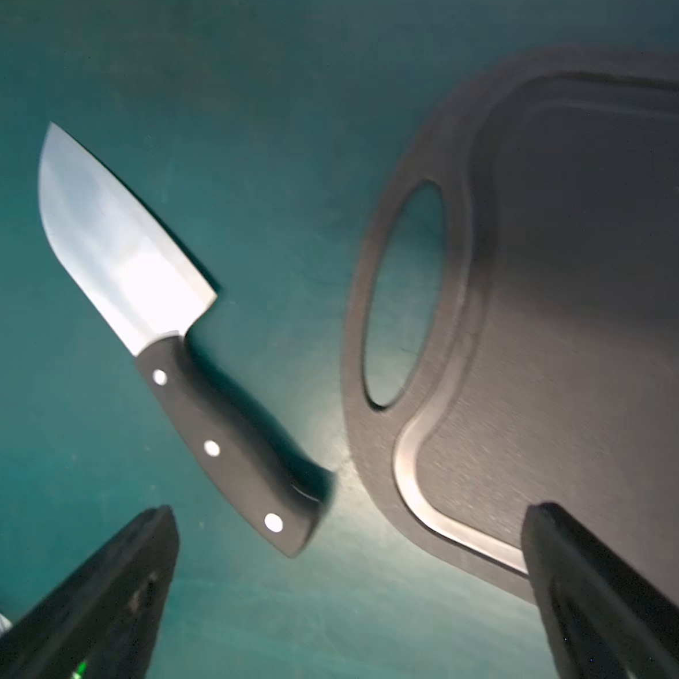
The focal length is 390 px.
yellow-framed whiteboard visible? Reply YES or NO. NO.
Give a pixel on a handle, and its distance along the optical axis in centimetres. (296, 513), 19 cm
